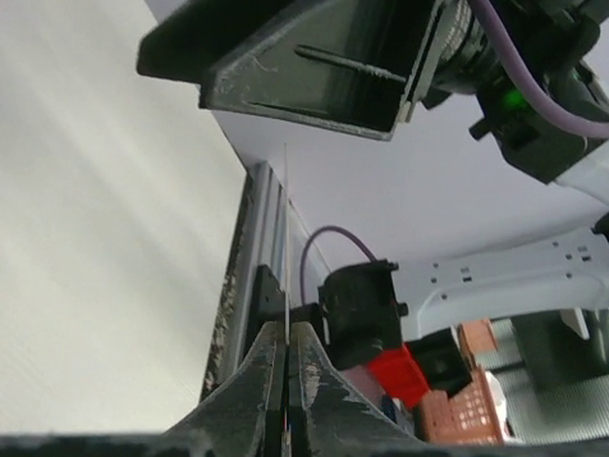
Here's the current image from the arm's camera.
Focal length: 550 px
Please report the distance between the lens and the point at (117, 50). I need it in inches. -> 19.6
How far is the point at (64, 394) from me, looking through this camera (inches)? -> 12.0
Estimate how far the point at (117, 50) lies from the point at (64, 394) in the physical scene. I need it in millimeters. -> 319
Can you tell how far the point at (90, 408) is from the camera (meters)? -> 0.319
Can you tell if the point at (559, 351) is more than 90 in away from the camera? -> Yes.
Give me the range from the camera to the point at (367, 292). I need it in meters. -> 0.512
